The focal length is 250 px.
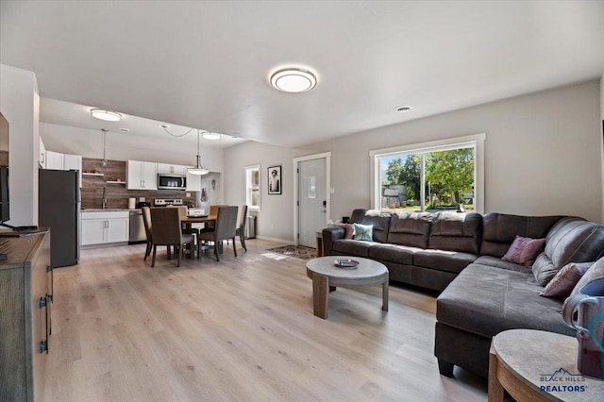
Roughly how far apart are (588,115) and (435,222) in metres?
1.89

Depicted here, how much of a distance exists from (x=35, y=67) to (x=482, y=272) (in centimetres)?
454

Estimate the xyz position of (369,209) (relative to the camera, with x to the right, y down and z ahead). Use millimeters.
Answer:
(1173, 156, 4363)

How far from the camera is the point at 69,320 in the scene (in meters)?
2.28

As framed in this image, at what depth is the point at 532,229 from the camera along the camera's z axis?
272 centimetres

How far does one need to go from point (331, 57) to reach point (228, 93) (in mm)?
1369

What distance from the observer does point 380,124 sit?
4195 millimetres

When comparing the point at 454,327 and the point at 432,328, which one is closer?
the point at 454,327

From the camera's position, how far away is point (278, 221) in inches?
251

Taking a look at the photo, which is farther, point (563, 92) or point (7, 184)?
point (563, 92)

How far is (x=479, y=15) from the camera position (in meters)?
1.71

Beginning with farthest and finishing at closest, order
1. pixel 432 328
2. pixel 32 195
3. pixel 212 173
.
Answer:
pixel 212 173
pixel 32 195
pixel 432 328

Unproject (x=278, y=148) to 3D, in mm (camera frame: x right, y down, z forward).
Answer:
(-583, -1321, 6328)

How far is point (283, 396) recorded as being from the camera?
1.42 meters

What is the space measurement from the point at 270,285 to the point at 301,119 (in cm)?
249

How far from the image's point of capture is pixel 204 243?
5480 mm

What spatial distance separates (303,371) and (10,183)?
3.18 metres

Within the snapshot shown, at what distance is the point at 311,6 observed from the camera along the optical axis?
162 cm

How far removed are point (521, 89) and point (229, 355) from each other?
4014 mm

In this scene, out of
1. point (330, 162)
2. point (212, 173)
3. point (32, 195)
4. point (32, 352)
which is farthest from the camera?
point (212, 173)

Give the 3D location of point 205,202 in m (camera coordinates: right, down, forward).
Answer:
(-3.04, 0.04, 7.88)

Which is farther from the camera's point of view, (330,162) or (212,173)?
(212,173)

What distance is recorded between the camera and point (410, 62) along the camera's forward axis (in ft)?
7.55
